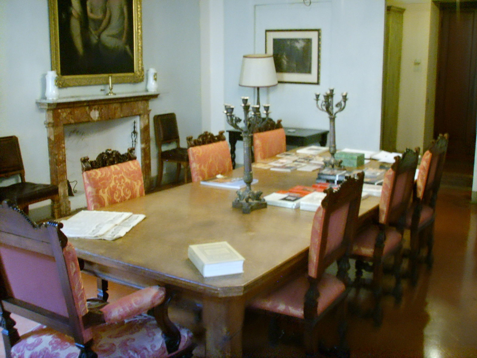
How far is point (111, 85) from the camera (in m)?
6.062
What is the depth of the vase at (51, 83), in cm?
547.7
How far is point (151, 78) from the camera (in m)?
6.602
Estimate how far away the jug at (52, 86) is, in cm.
547.7
